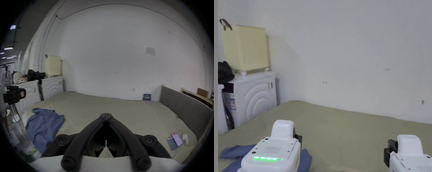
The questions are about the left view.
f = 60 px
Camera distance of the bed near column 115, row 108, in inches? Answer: Approx. 31.0 in.
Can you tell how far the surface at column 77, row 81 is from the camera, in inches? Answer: Approx. 53.3 in.
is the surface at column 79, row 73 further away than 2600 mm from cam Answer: No.
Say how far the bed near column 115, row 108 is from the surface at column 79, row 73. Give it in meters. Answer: Approx. 1.055 m.
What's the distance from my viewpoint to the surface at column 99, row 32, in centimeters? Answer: Approx. 103.7 cm.
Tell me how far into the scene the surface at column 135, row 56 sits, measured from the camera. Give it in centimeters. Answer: Approx. 99.5 cm.
